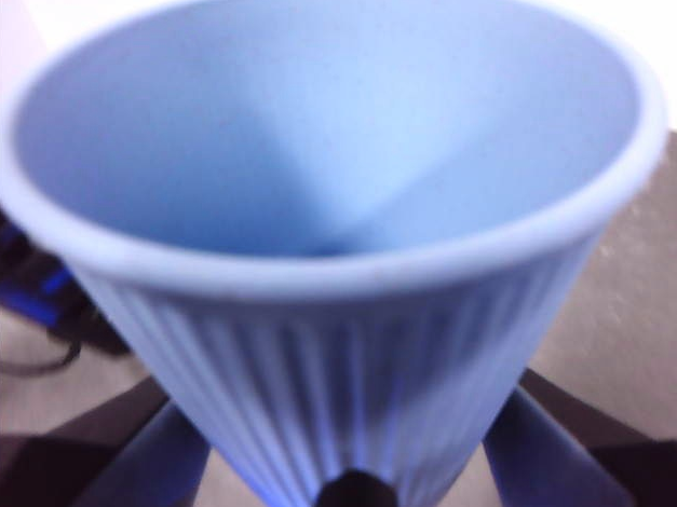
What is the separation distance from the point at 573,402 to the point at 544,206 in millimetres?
43

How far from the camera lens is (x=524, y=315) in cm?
5.6

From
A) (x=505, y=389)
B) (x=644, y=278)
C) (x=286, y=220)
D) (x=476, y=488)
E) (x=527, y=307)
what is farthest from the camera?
(x=644, y=278)

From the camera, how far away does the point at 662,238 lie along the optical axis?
54.2 cm

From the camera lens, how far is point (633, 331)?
18.15 inches

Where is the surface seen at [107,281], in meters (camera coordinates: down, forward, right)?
(0.003, 0.049, -0.023)

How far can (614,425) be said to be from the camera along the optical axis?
8.6cm

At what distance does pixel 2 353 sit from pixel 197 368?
542 millimetres

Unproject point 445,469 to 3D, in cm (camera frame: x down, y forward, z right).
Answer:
(3.8, 8.5, 1.9)

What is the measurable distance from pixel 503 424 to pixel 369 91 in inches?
2.97

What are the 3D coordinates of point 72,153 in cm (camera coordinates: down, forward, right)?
(-1.5, 7.3, -3.9)

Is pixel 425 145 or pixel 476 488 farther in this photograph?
pixel 476 488

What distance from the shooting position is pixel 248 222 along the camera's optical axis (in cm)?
11.3

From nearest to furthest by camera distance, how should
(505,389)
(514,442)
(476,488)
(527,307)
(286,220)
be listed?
1. (527,307)
2. (505,389)
3. (514,442)
4. (286,220)
5. (476,488)

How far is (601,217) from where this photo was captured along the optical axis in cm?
4.9

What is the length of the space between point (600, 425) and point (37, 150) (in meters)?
0.100

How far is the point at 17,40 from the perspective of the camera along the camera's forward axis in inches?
30.74

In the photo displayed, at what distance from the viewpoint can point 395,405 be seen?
0.199 feet

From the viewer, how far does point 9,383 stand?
1.531 feet

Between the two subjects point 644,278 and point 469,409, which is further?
point 644,278

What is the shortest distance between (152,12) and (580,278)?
1.699 feet

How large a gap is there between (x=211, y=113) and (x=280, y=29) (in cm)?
2.1

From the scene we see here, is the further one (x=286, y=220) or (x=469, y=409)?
(x=286, y=220)
